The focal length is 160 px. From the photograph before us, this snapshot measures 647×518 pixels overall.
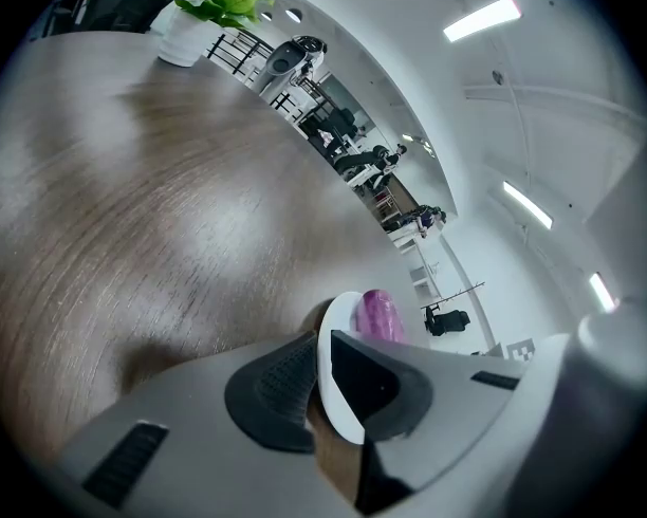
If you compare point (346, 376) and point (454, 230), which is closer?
point (346, 376)

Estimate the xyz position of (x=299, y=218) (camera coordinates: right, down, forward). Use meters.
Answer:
(-0.029, -0.050, 0.193)

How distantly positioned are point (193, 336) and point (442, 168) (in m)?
4.541

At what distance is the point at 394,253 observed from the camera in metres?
0.574

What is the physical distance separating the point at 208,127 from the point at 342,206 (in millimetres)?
279

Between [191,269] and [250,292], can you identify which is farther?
[250,292]

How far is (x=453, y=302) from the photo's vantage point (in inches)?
115.90

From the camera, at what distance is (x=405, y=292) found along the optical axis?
0.453 meters

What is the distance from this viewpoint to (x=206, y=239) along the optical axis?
9.4 cm

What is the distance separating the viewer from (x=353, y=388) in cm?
7.7

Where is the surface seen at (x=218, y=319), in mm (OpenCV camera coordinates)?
(-61, 36, 80)

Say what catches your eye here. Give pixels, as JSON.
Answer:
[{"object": "plate", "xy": [339, 315]}, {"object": "eggplant", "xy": [379, 316]}]

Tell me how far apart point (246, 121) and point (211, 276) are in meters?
0.271

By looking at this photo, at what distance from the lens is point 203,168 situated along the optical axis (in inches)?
4.31

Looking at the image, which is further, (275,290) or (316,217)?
(316,217)

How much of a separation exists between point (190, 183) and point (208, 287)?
0.278 feet

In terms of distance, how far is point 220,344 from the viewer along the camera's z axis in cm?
7.5

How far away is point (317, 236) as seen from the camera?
0.207 m
